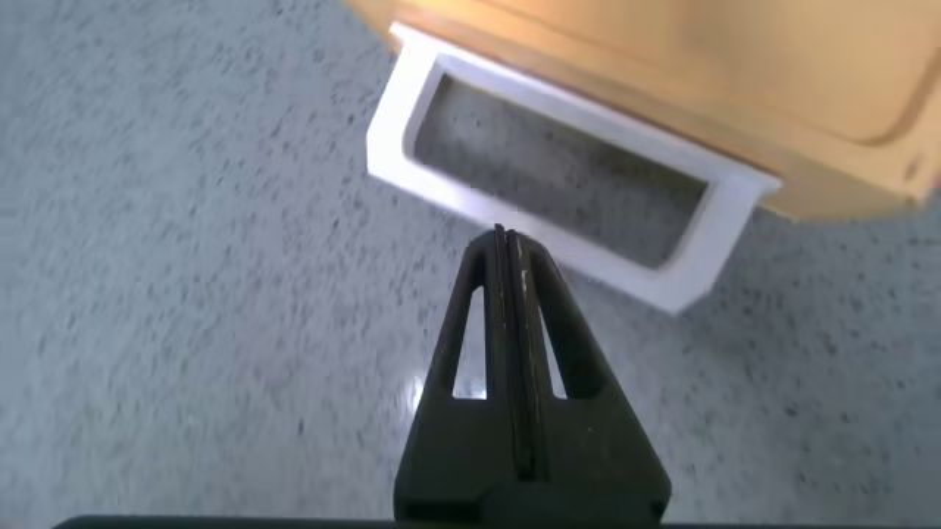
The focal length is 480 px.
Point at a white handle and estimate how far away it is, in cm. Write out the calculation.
Pixel: (671, 285)
Edge pixels: (379, 103), (731, 248)
Apparent span = sqrt((731 - 379)**2 + (248 - 103)**2) = 381 px
Real span ~ 14.5 cm
Depth = focal length * real span / apparent span = 480 * 14.5 / 381 = 18.3 cm
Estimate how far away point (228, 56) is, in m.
0.255
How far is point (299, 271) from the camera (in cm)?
24.9
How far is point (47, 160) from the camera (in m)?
0.280
